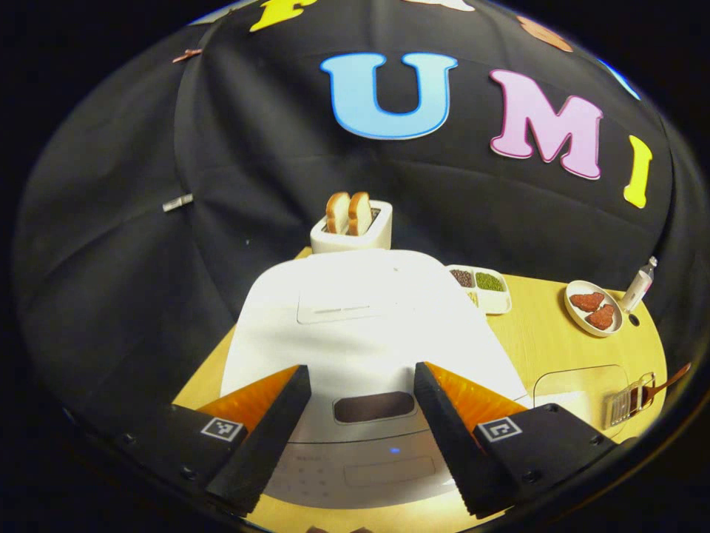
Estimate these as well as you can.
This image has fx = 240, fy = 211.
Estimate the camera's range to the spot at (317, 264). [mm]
312 millimeters
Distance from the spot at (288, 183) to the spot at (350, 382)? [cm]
60.8 centimeters
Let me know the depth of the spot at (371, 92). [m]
0.432 meters
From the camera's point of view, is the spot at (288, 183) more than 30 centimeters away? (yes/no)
yes
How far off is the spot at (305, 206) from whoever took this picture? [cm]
64.5 centimeters
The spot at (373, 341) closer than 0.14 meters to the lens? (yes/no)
no
